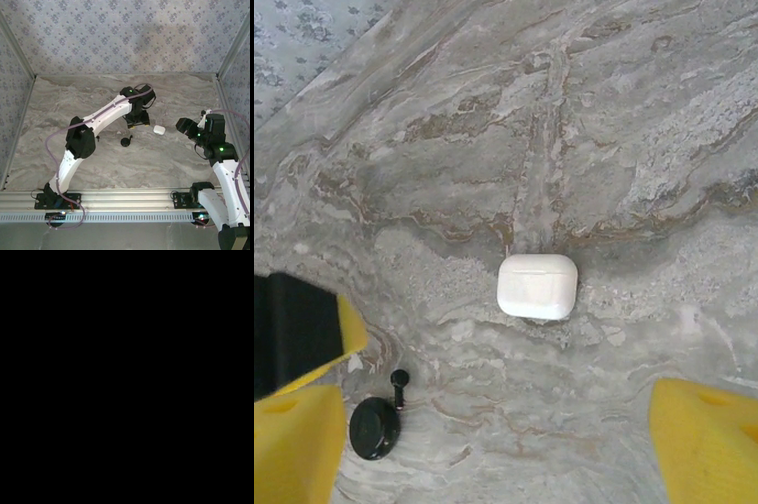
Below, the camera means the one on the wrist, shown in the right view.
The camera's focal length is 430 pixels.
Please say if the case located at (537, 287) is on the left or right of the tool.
right
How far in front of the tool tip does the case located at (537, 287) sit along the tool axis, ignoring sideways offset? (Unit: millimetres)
181
